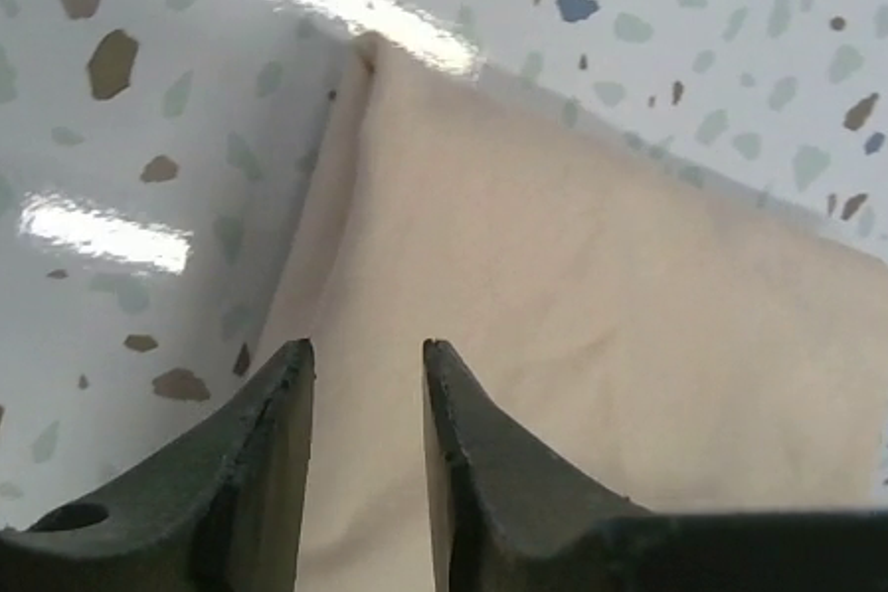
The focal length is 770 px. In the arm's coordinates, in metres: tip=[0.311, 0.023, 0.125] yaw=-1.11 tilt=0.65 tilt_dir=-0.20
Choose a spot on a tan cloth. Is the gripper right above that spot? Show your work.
Tan cloth: at (697, 347)
Spot straight below the gripper: (228, 185)
Error right in the image: about 0.179 m
Error up in the image: about -0.082 m
Image right, in the arm's axes = (cos(yaw), sin(yaw)) = (cos(-1.11), sin(-1.11)) = (0.445, -0.896)
Image up, in the arm's axes = (-sin(yaw), cos(yaw)) = (0.896, 0.445)
Move = error right * image right + error up * image up = 0.179 * (0.445, -0.896) + (-0.082) * (0.896, 0.445) = (0.006, -0.197) m
New position = tip + move = (0.311, 0.023) + (0.006, -0.197) = (0.317, -0.174) m
Length of the move = sqrt(0.006^2 + (-0.197)^2) = 0.197 m
Lined up (within 0.02 m)? 0.197 >= 0.02, so no
